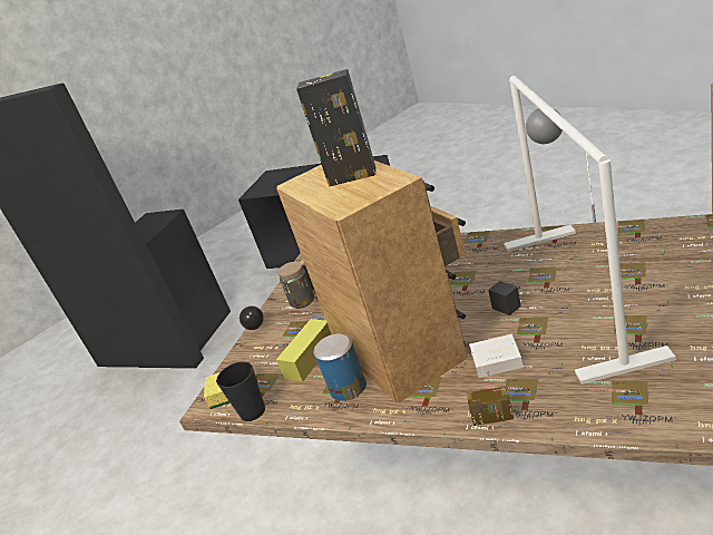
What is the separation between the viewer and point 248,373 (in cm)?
128.2

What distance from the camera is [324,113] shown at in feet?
3.52

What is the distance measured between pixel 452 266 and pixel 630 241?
0.39 meters

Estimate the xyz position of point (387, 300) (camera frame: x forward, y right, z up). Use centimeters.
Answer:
(111.1, 5.2, -5.5)

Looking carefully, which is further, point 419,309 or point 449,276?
point 449,276

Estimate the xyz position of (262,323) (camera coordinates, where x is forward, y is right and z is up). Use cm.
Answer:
(156.3, -22.3, -13.4)

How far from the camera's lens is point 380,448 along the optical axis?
80.91 inches

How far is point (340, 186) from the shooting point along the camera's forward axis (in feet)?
3.70

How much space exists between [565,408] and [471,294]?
396mm

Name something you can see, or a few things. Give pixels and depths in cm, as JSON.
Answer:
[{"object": "ball", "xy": [251, 318], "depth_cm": 151.5}, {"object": "box", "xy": [496, 356], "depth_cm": 119.4}, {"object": "block", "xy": [302, 351], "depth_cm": 132.8}]

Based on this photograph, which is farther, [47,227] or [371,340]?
[47,227]

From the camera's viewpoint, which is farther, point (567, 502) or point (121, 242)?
point (121, 242)

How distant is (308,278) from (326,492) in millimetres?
735

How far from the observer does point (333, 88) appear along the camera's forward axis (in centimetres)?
105.1

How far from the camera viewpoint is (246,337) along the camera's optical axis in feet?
5.03

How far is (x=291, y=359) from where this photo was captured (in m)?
1.32

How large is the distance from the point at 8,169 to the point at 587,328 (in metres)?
2.12

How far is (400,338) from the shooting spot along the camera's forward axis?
45.40 inches
